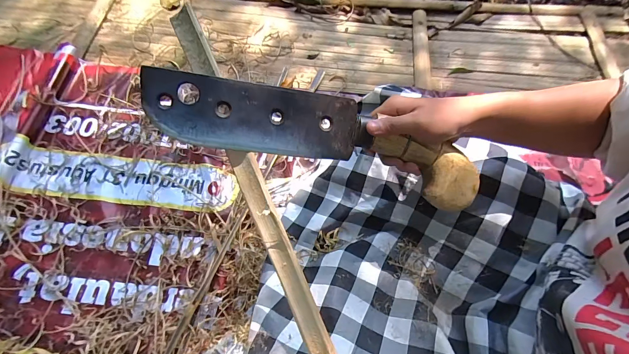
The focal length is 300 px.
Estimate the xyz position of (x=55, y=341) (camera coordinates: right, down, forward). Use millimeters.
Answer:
(-419, 269, 516)

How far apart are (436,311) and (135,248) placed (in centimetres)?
52.9

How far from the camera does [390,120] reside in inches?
12.42

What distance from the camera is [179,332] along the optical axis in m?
0.494

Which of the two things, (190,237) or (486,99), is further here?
(190,237)

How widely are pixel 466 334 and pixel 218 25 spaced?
895mm

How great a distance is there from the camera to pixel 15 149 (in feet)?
2.086

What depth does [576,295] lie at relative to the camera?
0.891 ft

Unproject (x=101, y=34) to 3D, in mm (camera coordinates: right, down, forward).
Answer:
(-554, -374, 841)

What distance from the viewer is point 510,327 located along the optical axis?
0.337 meters

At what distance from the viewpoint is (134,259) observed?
571mm

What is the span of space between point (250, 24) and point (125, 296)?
70.8 centimetres

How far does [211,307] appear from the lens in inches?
21.12

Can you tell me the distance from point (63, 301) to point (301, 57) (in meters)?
0.705

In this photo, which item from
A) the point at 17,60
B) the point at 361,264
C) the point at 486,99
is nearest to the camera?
the point at 486,99

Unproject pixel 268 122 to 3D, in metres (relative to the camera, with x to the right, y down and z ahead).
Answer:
(-0.046, -0.056, 0.319)

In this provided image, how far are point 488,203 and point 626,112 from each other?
0.174 m

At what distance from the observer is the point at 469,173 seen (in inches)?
13.84

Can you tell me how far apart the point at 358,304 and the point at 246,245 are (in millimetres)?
245

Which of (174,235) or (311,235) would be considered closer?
(311,235)

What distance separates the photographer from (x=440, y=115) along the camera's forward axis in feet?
1.017

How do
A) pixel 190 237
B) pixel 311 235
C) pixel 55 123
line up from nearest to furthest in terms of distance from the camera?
pixel 311 235 < pixel 190 237 < pixel 55 123
